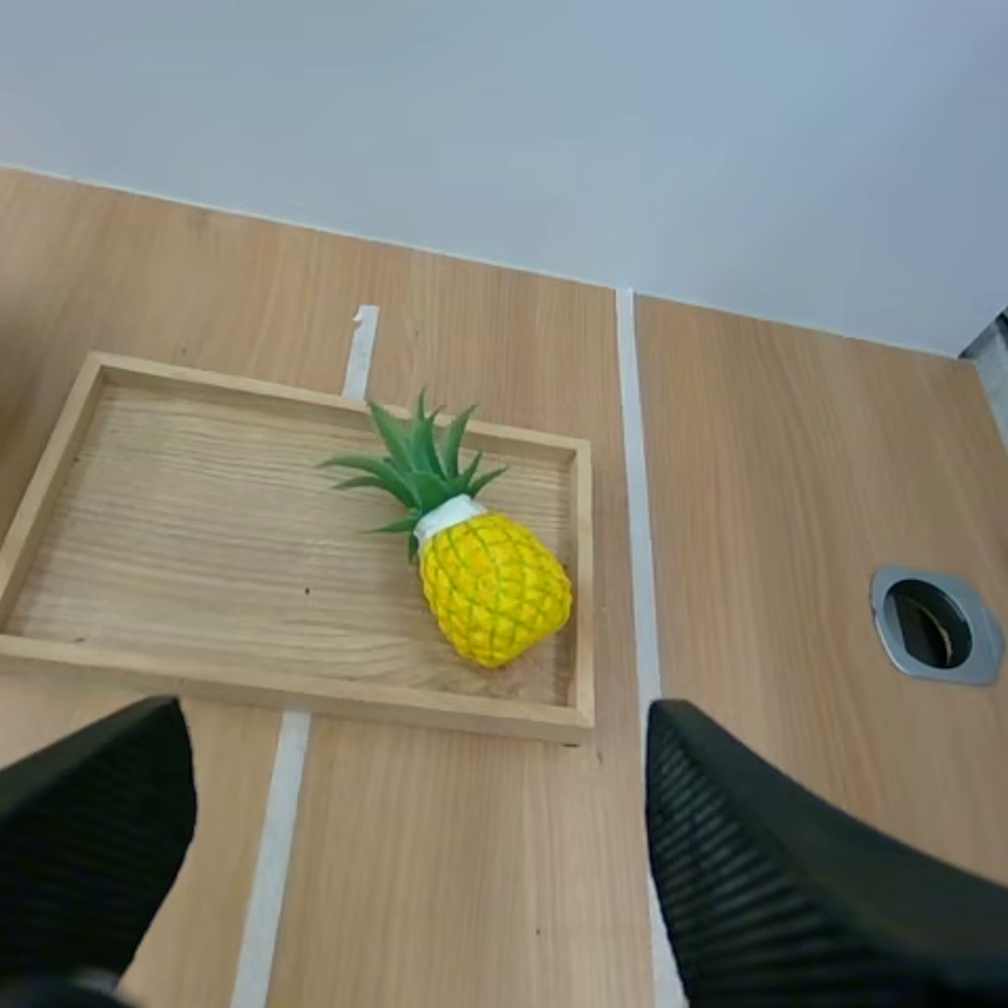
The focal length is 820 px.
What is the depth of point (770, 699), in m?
0.414
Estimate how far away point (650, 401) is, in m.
0.503
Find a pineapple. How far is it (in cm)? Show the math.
Position in the image: (498, 591)
Endpoints: (375, 404), (534, 642)
Span in pixels = sqrt((534 - 375)^2 + (642 - 404)^2) = 286 px
Physical span ≈ 12.9 cm
Depth = focal length * physical span / span in pixels = 820 * 12.9 / 286 = 37.0 cm
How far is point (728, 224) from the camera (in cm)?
50.6
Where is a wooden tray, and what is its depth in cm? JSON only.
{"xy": [184, 557], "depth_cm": 37.4}
